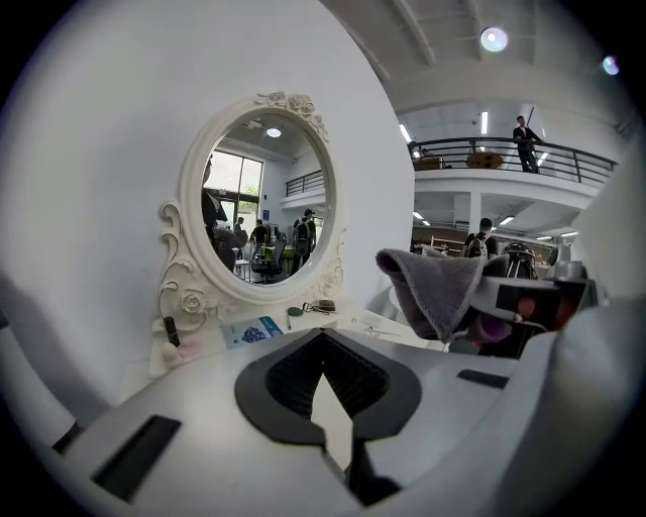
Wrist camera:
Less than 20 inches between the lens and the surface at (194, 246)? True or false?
True
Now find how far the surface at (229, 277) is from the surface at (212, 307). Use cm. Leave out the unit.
9.4
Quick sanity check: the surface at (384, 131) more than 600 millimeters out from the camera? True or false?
True
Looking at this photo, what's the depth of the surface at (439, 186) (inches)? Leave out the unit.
98.4
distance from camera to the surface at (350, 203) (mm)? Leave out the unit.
678
